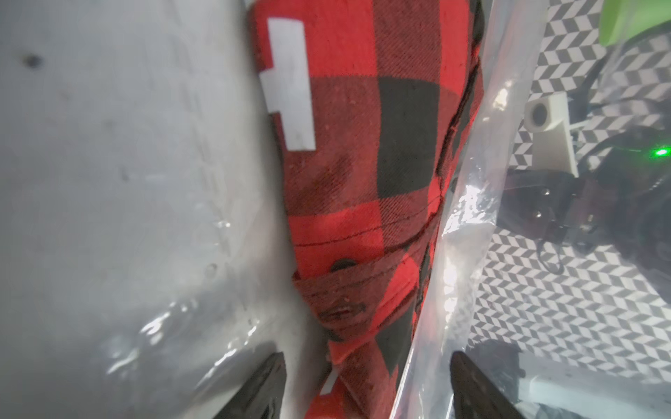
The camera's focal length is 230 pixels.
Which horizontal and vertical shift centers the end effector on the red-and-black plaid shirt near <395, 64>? right: 16 millimetres, up: 94 millimetres
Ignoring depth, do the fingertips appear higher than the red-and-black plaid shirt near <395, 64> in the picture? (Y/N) N
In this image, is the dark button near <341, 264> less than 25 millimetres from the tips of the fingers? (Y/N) N
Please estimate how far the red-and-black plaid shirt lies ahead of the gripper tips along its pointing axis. about 22 millimetres
